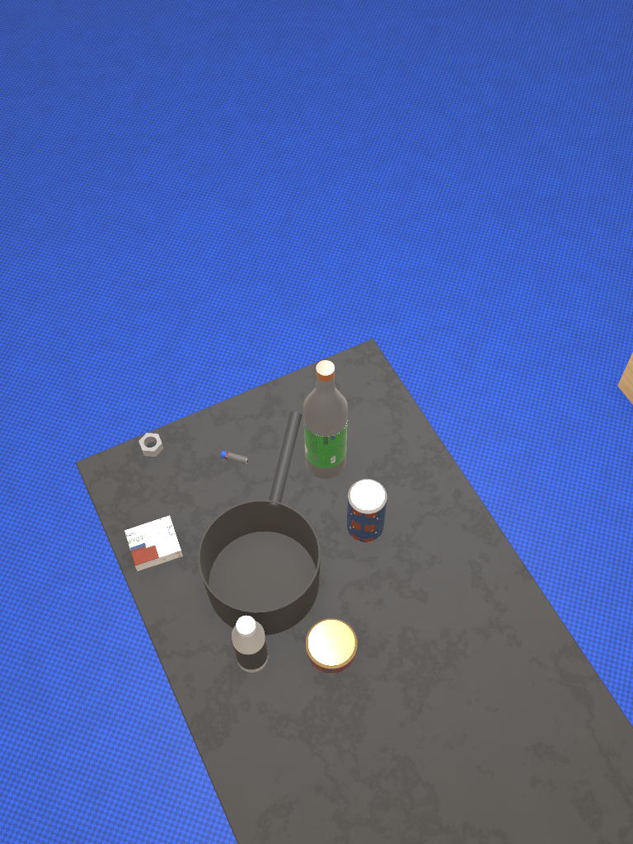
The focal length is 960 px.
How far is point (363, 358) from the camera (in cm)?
191.2
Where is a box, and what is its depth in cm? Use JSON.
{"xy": [153, 543], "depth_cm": 167.5}
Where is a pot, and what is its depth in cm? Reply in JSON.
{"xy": [263, 555], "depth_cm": 168.5}
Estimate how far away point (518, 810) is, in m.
1.462
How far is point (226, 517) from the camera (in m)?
1.621
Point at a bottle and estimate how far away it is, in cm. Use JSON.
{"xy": [325, 425], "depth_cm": 161.2}
